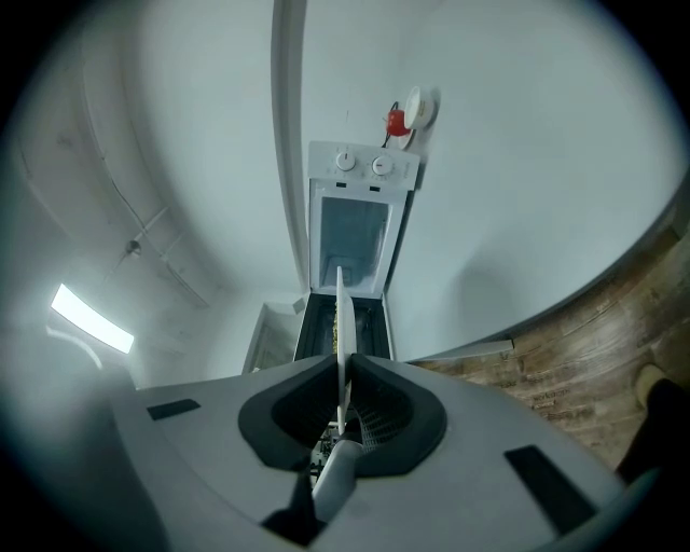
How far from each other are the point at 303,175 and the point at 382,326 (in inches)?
52.97

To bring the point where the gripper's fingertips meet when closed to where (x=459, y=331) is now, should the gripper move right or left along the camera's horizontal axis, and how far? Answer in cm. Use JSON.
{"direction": "right", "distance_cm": 15.3}

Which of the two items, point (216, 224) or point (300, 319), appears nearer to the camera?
point (216, 224)

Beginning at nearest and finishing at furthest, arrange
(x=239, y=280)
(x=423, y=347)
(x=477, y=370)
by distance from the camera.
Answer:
(x=423, y=347) → (x=477, y=370) → (x=239, y=280)

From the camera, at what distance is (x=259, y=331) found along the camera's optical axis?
232.9cm

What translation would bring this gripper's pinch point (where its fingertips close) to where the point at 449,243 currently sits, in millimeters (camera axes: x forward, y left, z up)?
(118, -166, 105)

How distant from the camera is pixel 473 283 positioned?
0.548 feet

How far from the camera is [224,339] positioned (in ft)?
6.635

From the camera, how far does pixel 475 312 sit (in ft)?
0.516

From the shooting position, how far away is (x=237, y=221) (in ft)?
4.805

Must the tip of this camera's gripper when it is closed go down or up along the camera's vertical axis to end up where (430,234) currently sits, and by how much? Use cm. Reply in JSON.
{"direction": "up", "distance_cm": 13.3}

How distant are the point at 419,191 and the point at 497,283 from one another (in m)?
0.283

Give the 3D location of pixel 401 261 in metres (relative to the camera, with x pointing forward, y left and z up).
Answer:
(0.428, -0.151, 0.042)

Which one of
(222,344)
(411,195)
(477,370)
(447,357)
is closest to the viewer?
(447,357)

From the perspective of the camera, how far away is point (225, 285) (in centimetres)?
245.8

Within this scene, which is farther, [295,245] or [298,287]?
[298,287]

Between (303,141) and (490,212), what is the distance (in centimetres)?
136.6

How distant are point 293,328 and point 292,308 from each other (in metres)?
1.224

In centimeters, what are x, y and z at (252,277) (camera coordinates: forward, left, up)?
(224.4, 138.5, -1.1)

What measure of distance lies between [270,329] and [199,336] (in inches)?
70.97

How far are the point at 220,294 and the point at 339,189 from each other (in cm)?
303.8

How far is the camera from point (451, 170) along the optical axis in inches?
8.35

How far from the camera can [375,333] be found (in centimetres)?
43.1

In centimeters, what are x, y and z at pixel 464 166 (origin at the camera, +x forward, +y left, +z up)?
(18.0, -17.1, 16.0)

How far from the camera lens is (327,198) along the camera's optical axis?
15.08 inches

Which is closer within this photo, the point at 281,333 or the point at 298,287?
the point at 298,287

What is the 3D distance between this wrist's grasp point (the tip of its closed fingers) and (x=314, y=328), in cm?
33.9
